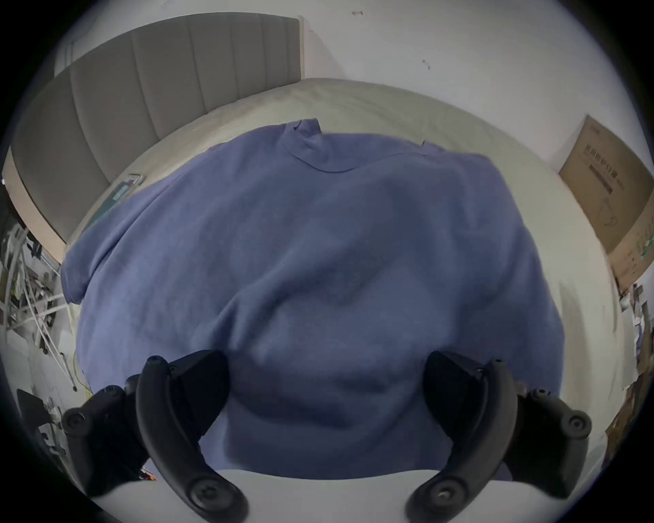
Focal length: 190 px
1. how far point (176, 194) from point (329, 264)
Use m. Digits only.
0.169
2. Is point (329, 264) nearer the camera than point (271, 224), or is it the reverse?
point (329, 264)
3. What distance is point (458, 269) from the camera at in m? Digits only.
0.106
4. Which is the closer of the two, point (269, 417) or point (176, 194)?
point (269, 417)
